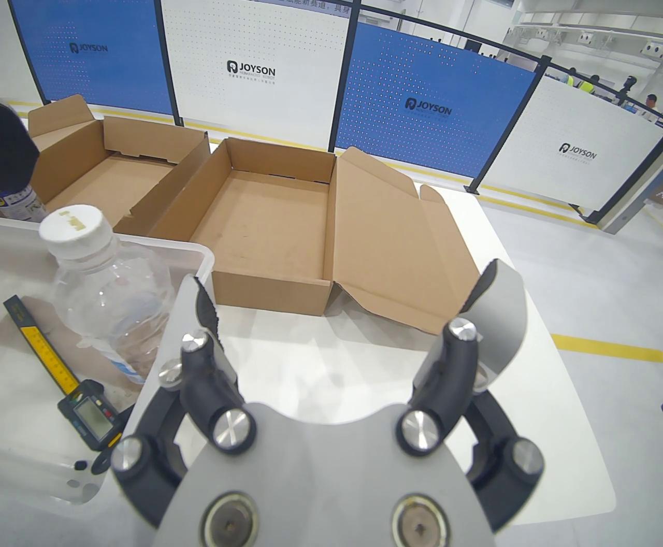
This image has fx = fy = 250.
Guess how far the spot at pixel (359, 432) is from the lens. Roughly 5.7cm.
What depth would a depth sensor at the camera report for the spot at pixel (418, 301)? I'd estimate 31.8cm.
When you look at this photo, can you tell me which of the two, the spot at pixel (544, 124) or the spot at pixel (224, 271), is positioned farther away from the camera that took it? The spot at pixel (544, 124) is the farther one.
Please tell me the depth of the spot at pixel (100, 387) as seen from the camera. It's 21.3cm away.
For this image, determine the depth of the spot at pixel (129, 371). Maybe 19.4cm.
